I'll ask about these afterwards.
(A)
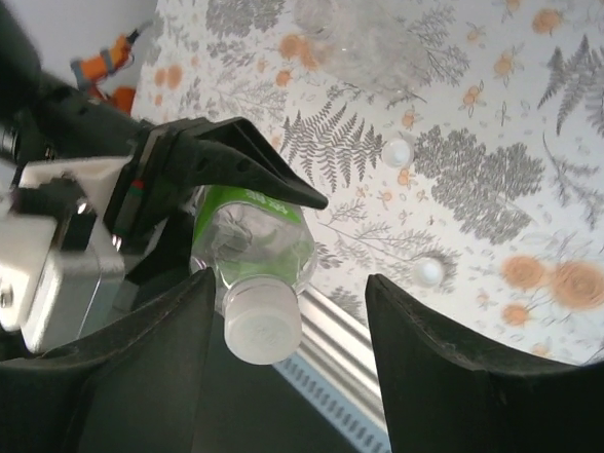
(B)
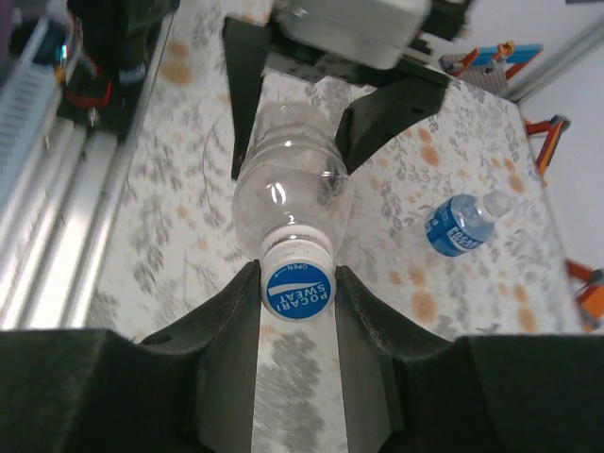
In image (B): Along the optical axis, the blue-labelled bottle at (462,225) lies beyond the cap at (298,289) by 28.4 cm.
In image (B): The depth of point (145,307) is 34.8 cm.
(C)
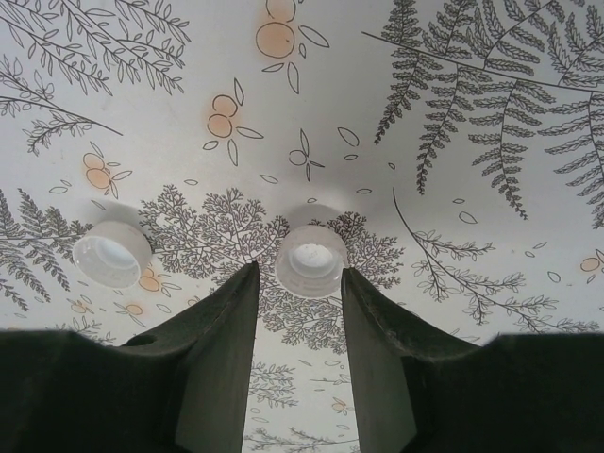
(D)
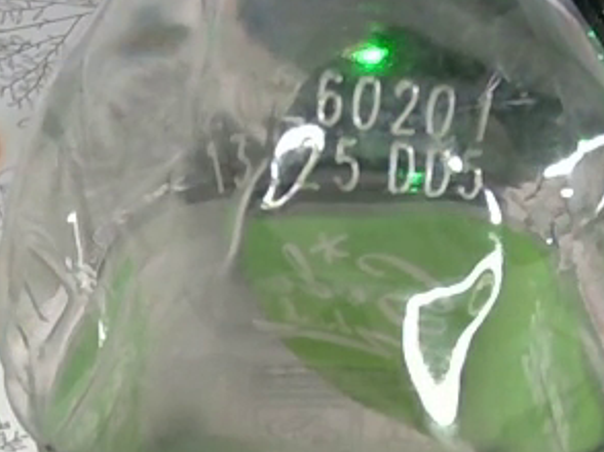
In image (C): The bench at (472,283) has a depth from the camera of 16.8 cm.
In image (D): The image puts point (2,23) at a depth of 40.8 cm.
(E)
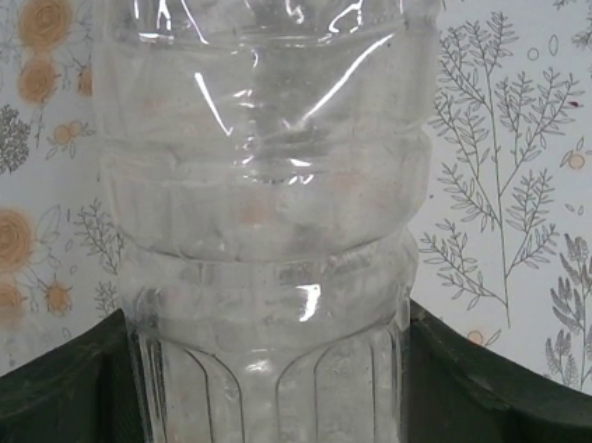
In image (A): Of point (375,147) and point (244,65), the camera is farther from point (244,65).
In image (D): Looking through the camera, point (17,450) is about 32.5 cm away.
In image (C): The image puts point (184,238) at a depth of 17.1 cm.
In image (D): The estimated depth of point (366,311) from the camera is 5.6 cm.
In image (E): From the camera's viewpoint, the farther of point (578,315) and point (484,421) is point (578,315).
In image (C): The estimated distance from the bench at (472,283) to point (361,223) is 6.0 cm.
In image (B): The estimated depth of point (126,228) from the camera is 36.9 cm.
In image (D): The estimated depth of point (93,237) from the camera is 6.3 cm.
